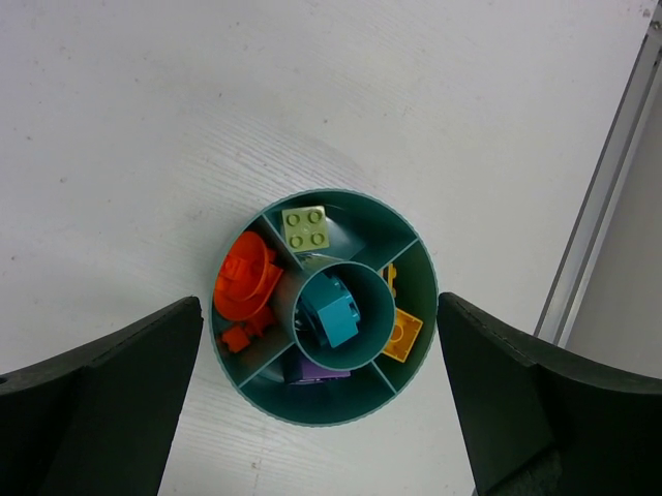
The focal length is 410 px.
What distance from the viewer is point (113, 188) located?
30.0 centimetres

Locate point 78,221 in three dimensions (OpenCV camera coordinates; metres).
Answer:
(-0.185, -0.021, 0.294)

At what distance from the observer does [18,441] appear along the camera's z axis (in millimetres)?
63

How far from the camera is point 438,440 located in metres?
0.388

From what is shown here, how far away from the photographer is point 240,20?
12.67 inches

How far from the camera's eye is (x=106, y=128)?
29.7 cm

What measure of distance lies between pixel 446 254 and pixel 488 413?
294 millimetres

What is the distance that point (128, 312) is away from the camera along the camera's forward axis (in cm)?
30.6

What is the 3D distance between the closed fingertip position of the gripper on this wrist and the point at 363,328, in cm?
11.9

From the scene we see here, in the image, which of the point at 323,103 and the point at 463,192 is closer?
the point at 323,103

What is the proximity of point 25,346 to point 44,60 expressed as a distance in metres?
0.203

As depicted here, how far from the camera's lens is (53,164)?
0.944ft

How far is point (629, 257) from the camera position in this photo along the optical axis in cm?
44.2

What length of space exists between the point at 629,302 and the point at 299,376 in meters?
0.370

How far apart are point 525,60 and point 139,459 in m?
0.457

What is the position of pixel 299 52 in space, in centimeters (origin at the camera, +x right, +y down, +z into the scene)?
(-2.8, -16.5, 33.6)

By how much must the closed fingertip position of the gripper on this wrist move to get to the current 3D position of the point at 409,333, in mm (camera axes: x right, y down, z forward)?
(58, 38, 136)

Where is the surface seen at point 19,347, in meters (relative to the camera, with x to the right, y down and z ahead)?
(-0.222, 0.069, 0.286)

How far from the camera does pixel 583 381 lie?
0.068 m

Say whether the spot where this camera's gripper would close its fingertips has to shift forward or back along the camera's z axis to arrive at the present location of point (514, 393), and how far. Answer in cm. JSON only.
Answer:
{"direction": "back", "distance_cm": 6.3}

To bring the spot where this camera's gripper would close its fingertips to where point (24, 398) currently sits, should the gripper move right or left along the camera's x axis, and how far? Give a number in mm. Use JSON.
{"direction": "left", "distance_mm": 44}

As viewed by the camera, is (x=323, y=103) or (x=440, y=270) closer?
(x=323, y=103)

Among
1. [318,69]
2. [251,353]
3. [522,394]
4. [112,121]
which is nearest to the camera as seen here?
[522,394]

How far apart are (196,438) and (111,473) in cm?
26.3

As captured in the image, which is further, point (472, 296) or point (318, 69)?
point (472, 296)

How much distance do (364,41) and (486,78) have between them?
0.127 metres

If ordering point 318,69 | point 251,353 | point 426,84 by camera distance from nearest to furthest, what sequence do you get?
point 251,353 → point 318,69 → point 426,84
